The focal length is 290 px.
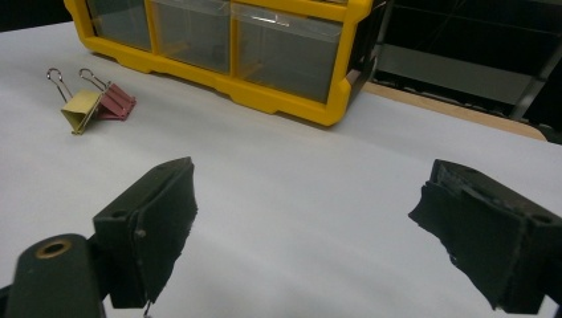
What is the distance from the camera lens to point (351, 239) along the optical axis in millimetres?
197

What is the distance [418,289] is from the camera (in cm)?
17.1

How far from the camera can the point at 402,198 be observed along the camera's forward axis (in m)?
0.234

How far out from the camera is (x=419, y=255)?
19.1 cm

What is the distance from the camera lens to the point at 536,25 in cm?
123.5

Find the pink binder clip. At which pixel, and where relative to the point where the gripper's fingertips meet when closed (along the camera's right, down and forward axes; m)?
(114, 101), offset (-0.177, -0.065, 0.178)

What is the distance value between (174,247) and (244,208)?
0.131 m

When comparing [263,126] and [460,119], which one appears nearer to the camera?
[263,126]

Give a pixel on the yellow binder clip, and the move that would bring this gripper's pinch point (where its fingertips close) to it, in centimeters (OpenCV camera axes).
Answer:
(81,109), offset (-18.5, -5.0, 14.1)

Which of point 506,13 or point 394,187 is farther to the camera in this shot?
point 506,13

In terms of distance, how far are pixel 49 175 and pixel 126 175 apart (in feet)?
0.182

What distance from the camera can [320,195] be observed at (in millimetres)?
229

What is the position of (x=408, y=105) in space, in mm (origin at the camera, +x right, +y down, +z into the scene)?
(168, -70, 377)

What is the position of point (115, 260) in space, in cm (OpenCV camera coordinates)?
(-3.7, 2.3, 6.4)

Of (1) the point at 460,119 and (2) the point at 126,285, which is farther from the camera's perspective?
(1) the point at 460,119

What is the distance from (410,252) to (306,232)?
0.230 ft

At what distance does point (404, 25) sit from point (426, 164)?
1490mm

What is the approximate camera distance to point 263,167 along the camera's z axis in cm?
24.9

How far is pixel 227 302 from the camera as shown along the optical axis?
0.156 meters
